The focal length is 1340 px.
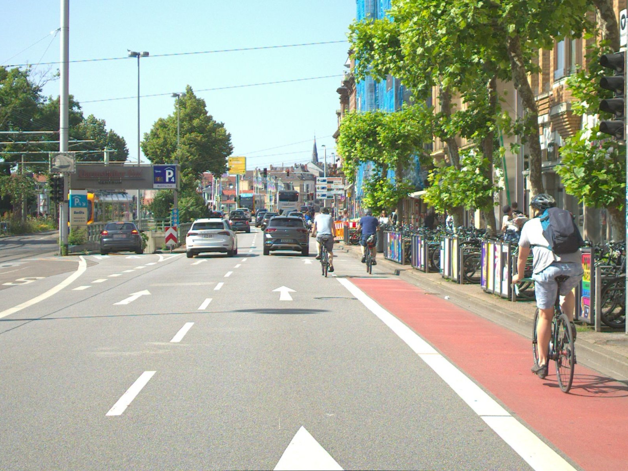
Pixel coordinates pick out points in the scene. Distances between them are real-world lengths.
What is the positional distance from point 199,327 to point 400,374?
5923 mm

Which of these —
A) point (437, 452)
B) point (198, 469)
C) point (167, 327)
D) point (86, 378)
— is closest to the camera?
point (198, 469)

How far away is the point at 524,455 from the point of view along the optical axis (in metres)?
8.71

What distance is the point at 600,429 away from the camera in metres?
9.92

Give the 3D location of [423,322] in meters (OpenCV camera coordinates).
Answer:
(1.62, 1.27, 19.90)

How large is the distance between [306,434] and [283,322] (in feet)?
32.8

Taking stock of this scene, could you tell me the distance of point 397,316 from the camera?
20.8 metres

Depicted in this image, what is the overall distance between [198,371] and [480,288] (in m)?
14.5

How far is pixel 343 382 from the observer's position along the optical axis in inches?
483

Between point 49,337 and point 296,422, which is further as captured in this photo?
point 49,337

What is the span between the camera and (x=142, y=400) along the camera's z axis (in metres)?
11.2

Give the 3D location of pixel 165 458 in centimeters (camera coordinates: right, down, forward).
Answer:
(-94, 140, 852)

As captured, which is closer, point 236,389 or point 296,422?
point 296,422

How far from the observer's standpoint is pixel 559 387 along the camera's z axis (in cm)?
1235

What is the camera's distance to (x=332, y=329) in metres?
18.2

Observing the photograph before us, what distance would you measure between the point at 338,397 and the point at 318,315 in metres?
9.43

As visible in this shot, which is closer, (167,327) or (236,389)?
(236,389)

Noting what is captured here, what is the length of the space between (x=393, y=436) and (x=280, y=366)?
4.35 metres

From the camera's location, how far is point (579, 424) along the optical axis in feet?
33.4

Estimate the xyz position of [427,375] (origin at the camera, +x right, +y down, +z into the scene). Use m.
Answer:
(1.11, 1.35, 13.08)

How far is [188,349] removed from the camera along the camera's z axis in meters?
15.4

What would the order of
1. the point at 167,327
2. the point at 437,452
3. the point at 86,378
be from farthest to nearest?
the point at 167,327
the point at 86,378
the point at 437,452

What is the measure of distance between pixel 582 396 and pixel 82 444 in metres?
4.56
